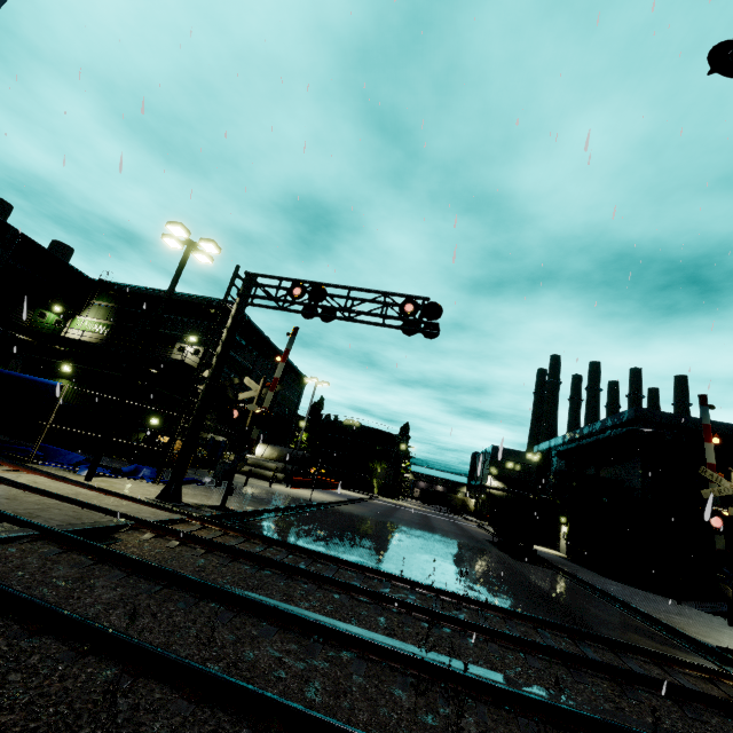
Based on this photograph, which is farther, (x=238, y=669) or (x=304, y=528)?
(x=304, y=528)

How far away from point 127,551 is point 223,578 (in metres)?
2.14

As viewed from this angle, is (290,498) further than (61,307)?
No

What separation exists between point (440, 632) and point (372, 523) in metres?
16.9

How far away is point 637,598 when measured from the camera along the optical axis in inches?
664

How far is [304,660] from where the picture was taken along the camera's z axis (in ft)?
15.8

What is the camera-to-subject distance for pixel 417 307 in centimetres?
1253

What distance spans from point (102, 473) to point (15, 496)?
6.74 meters

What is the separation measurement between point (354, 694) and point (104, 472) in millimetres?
14891

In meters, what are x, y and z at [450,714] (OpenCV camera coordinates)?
(1.02, 4.21, 4.44)

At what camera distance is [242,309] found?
14.3m

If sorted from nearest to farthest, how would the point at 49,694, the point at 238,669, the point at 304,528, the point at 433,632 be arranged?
the point at 49,694 → the point at 238,669 → the point at 433,632 → the point at 304,528

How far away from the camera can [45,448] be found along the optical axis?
51.1ft

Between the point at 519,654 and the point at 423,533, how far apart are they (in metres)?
19.1

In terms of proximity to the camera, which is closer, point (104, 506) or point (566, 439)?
point (104, 506)

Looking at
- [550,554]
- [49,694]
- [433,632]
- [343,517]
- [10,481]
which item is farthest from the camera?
[550,554]

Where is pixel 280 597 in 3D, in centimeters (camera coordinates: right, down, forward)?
(-166, 443, 704)

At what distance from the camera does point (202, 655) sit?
435cm

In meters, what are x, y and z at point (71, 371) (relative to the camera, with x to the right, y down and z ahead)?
(-19.92, 0.35, 24.75)

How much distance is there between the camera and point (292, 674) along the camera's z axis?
175 inches

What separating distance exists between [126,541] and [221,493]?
10.6 m

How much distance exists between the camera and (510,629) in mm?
8227

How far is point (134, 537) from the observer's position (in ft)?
27.0
